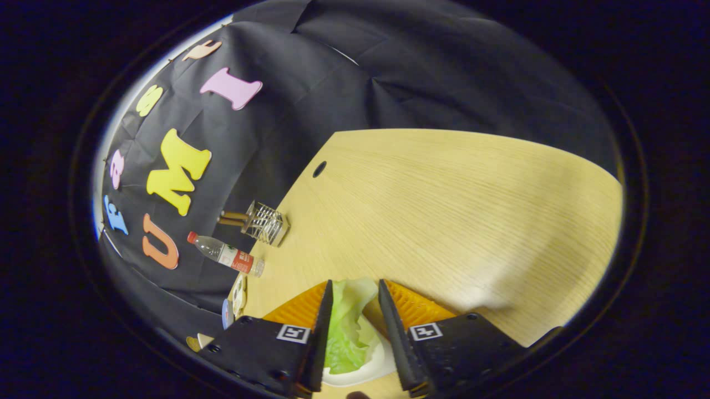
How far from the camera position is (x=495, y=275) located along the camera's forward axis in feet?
0.304

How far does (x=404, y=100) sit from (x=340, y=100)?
0.291 metres

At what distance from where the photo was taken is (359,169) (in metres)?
0.325

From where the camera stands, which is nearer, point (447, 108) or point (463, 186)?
point (463, 186)

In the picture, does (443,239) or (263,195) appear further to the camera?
(263,195)

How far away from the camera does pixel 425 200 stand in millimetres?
187

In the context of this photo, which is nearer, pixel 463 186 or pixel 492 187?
pixel 492 187

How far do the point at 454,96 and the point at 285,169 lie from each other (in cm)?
76.3

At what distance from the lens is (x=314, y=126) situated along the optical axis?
687 mm

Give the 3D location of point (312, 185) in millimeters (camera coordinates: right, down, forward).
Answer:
(-122, -50, 447)

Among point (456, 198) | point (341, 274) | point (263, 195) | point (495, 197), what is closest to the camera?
point (495, 197)

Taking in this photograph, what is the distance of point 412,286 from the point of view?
5.46 inches

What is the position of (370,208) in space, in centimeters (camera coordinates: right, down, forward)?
(1.4, 0.9, 24.2)

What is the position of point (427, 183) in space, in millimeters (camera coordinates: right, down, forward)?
(78, -27, 197)

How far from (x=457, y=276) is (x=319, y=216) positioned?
10.51 inches

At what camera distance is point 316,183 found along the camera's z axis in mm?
436

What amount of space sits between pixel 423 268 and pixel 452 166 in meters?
0.132

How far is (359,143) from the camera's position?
39.2 cm

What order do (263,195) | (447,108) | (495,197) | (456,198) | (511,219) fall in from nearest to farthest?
(511,219), (495,197), (456,198), (447,108), (263,195)

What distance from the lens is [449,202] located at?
163 millimetres

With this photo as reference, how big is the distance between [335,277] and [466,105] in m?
0.731

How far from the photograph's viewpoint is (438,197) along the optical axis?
0.176 metres

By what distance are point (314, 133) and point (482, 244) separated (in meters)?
0.761
